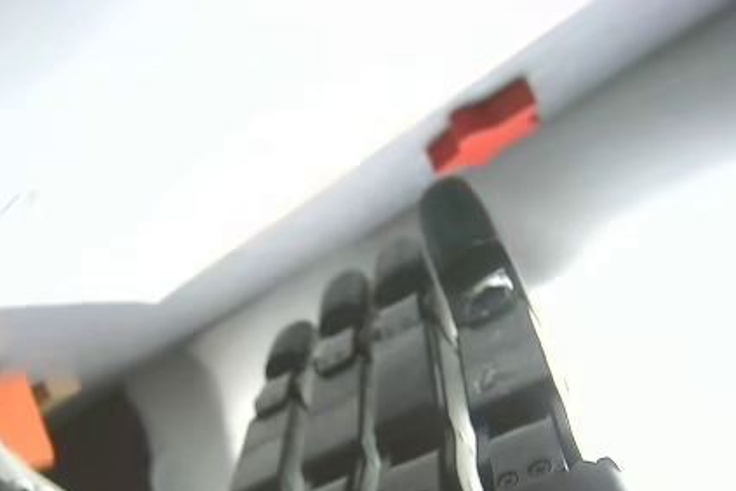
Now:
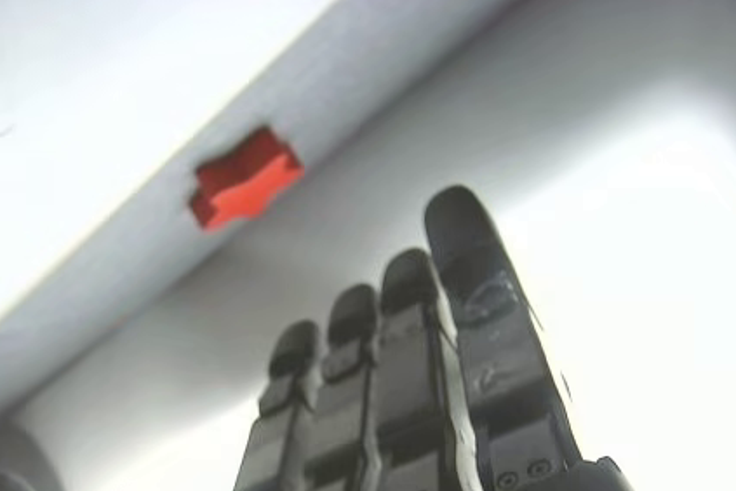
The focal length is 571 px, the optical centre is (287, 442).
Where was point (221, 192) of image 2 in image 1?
[469, 135]
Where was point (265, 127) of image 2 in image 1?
[522, 78]
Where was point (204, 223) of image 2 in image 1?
[437, 167]
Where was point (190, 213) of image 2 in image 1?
[427, 157]
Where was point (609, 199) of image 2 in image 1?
out of view
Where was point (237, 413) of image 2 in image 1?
hidden
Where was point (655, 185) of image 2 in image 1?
out of view
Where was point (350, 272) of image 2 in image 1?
[550, 232]
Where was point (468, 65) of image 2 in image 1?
[710, 41]
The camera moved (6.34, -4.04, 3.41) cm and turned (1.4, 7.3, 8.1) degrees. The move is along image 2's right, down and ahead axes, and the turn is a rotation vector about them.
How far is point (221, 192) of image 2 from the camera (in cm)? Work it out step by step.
Same point in image 1: (469, 135)
Lens distortion: small
With the camera's turn undone = (469, 135) rotated by (-1.4, -7.3, -8.1) degrees = (348, 144)
Shift in x = 348 - 221 = 127 px
Pixels from centre = 348 - 287 = 61 px
Depth = (focal length * move right - pixels from centre * move ahead) / shift = (571 * 6.34 - 61 * 3.41) / 127 = (3620.14 - 208.01) / 127 = 3412.13 / 127 = 26.9 cm
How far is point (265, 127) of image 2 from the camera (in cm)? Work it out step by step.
Same point in image 1: (522, 78)
Lens distortion: small
With the camera's turn undone = (522, 78) rotated by (-1.4, -7.3, -8.1) degrees = (389, 87)
Shift in x = 389 - 265 = 124 px
Pixels from centre = 389 - 287 = 102 px
Depth = (focal length * move right - pixels from centre * move ahead) / shift = (571 * 6.34 - 102 * 3.41) / 124 = (3620.14 - 347.82) / 124 = 3272.32 / 124 = 26.4 cm
